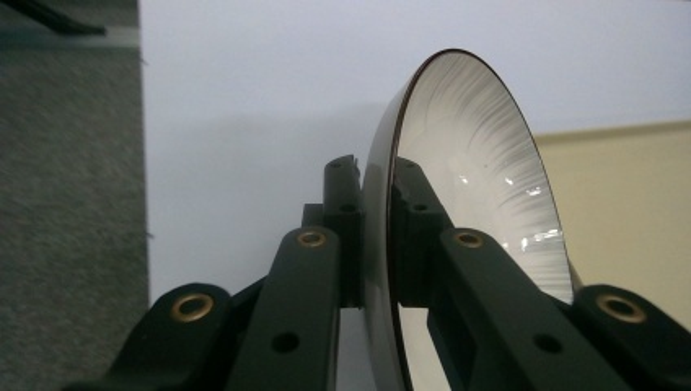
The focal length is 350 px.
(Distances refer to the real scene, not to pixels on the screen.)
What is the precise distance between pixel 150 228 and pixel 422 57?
0.810ft

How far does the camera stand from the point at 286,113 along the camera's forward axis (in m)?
0.23

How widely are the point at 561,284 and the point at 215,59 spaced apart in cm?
25.4

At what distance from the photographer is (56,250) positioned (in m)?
0.75

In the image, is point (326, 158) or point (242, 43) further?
point (242, 43)

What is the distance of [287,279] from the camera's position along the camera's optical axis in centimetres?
6.4

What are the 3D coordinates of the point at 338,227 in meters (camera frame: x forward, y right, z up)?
(0.086, -0.001, -0.008)

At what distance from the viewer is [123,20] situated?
1.12 m

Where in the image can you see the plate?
(481, 178)

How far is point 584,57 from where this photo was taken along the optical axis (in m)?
0.38

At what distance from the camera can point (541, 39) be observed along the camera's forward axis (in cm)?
37.3

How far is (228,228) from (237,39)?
15.0 centimetres

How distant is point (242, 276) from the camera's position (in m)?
0.18

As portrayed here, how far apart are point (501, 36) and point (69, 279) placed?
35.07 inches

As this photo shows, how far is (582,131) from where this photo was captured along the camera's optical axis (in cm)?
28.3

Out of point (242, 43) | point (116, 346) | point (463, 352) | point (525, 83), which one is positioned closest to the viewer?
point (463, 352)

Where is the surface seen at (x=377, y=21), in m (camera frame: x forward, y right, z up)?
(0.313, 0.030, 0.154)

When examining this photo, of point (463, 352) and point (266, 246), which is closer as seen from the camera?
point (463, 352)
